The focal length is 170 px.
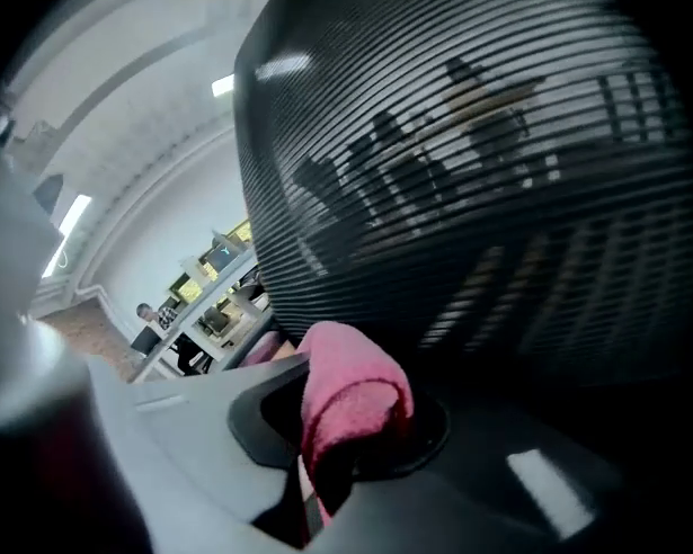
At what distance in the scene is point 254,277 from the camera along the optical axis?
231.3cm

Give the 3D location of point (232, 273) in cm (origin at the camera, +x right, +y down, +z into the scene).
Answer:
(-53.6, -1.4, 71.4)

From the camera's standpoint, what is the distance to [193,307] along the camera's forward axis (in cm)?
63.4

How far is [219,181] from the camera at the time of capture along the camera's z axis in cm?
216.7

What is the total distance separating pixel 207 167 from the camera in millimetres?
1998

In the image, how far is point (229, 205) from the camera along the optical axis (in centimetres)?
235.7

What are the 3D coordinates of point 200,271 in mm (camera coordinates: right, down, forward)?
(-698, -17, 662)

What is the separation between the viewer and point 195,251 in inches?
88.70

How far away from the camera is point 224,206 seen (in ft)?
7.631

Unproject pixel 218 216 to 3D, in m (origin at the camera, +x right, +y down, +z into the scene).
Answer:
(-2.130, -0.978, 2.315)

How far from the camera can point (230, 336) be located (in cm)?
249.5

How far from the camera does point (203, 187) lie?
206.2 centimetres
